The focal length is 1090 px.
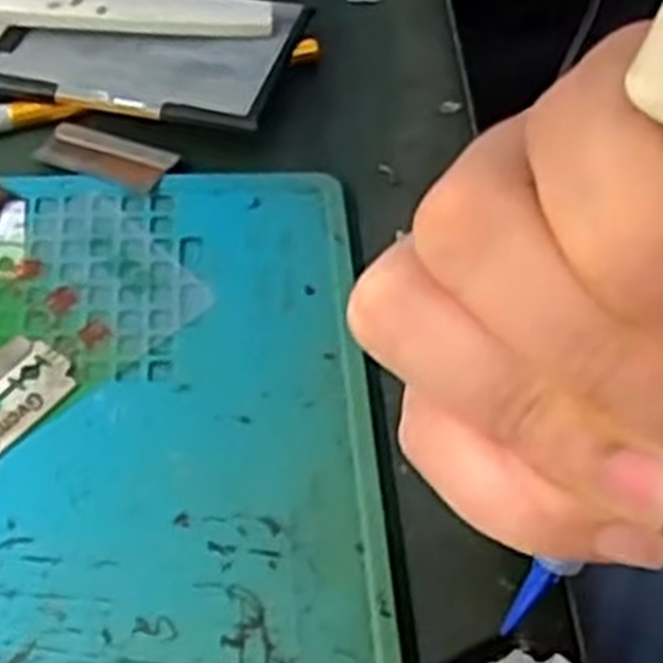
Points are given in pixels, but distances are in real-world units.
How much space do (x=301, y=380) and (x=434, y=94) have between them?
0.377ft

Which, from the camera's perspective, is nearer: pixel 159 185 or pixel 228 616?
pixel 228 616

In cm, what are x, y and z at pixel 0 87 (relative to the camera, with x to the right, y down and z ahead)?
(-9.7, -7.2, 31.3)

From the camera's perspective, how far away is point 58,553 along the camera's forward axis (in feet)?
0.781

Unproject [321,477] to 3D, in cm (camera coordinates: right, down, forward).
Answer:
(-0.3, 3.4, 25.3)

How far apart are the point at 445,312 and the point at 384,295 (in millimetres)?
10

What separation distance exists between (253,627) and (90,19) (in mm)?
188

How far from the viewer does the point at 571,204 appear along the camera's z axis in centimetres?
14.7

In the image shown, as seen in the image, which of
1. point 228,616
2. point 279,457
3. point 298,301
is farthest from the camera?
point 298,301

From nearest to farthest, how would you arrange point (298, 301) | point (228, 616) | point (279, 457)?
point (228, 616), point (279, 457), point (298, 301)

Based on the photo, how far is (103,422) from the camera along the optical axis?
25.9 cm

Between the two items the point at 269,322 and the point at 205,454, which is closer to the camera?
the point at 205,454

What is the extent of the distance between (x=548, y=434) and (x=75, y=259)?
0.164 meters

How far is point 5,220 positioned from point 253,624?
13.2 centimetres

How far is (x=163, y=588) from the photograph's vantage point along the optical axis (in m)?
0.235

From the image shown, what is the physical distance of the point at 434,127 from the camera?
328 mm

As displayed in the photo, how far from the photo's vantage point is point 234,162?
1.020 ft

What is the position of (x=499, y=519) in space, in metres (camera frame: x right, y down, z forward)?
(0.026, 0.029, 0.173)

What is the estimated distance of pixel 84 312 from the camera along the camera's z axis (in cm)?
27.7

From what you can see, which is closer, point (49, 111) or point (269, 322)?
point (269, 322)

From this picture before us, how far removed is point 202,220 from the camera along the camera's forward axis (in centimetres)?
29.9

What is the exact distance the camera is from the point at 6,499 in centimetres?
24.4
